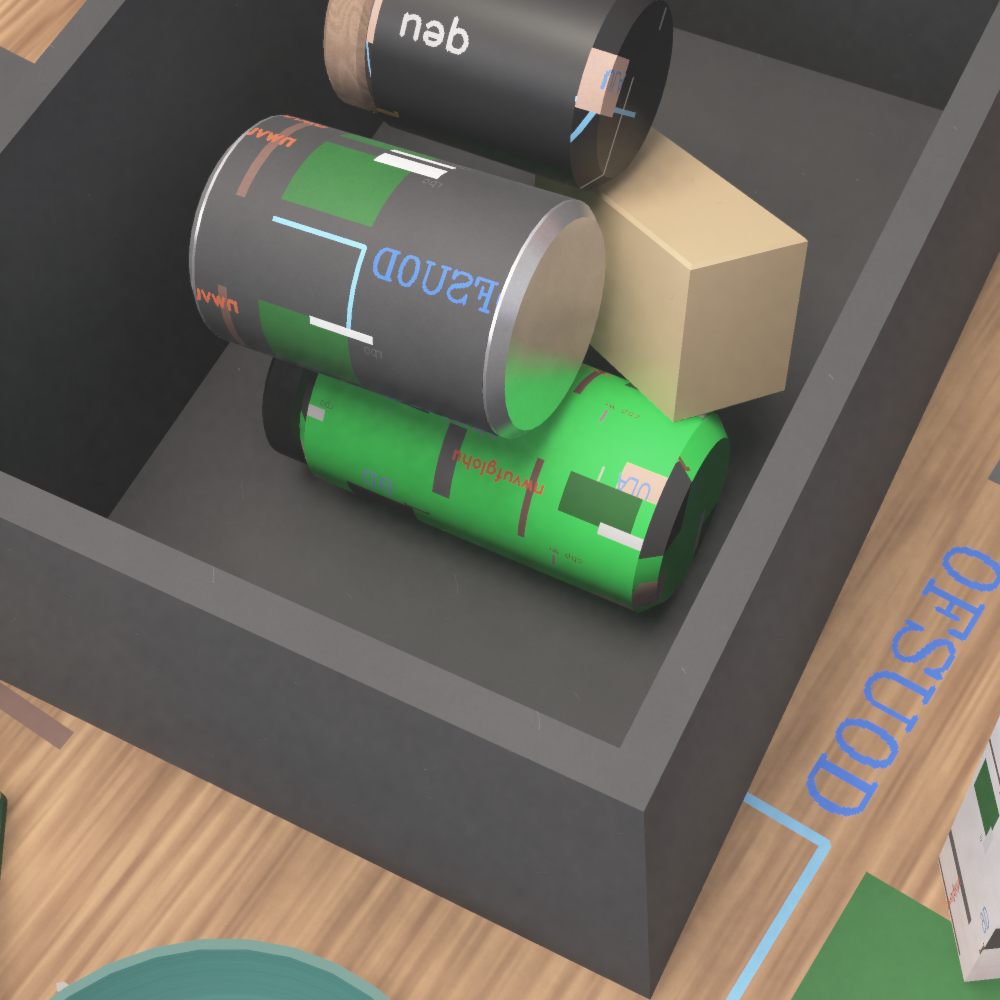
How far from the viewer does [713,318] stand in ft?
1.729

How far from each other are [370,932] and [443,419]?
16.5 cm

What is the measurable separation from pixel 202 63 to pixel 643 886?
31.0cm

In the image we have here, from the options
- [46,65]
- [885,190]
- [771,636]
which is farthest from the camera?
[885,190]

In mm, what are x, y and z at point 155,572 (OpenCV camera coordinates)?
(-84, 18, 420)

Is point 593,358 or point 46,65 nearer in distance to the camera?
point 46,65

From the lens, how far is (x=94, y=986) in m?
0.501

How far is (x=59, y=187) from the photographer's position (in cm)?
52.5

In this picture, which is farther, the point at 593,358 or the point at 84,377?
the point at 593,358

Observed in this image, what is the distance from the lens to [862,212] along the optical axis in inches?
26.20

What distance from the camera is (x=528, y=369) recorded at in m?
0.504

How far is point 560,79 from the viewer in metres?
0.504

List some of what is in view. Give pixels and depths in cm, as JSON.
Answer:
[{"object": "block", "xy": [692, 283], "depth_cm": 51.5}, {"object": "can", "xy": [398, 272], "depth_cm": 49.2}]

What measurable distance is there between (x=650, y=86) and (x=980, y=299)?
6.95 inches

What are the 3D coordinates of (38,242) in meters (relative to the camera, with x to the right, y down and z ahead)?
(-0.141, -0.079, 0.525)

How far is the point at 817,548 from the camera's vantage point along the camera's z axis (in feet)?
1.595

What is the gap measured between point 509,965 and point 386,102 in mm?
272

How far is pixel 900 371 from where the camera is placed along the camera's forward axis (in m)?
0.509
